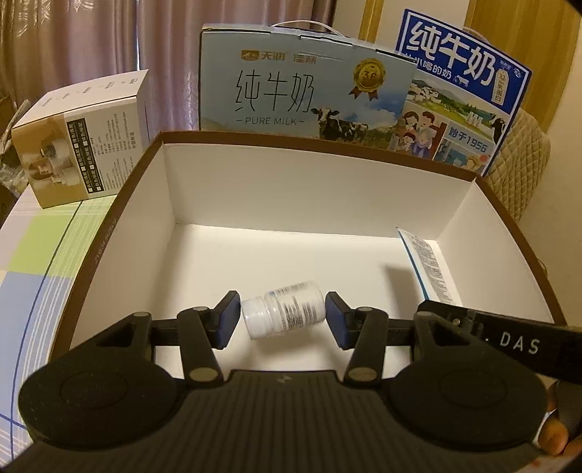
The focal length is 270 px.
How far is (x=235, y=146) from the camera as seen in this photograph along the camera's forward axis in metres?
0.23

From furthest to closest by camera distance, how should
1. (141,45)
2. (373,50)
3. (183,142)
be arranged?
(141,45) → (373,50) → (183,142)

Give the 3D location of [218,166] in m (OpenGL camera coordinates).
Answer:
(-0.061, 0.060, -0.240)

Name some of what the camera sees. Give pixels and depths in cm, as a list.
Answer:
- light-blue milk carton (291, 84): 27.6 cm
- open box (313, 146): 23.3 cm

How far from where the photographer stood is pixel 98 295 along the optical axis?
12.4 centimetres

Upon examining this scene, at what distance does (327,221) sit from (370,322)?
8.39 inches

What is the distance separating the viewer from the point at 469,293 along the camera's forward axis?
0.26 meters

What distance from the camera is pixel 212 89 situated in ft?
0.85

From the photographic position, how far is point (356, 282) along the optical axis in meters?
0.28

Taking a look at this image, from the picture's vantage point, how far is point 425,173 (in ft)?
0.83

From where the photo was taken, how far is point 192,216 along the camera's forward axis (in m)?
0.28

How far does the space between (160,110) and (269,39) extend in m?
1.10

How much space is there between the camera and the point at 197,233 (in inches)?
11.35

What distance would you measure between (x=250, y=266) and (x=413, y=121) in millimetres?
346

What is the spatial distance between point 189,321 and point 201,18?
1217 mm

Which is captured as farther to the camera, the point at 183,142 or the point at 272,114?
the point at 272,114

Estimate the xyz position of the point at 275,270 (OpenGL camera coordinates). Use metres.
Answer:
(-0.010, -0.038, -0.273)

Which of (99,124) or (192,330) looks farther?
(99,124)
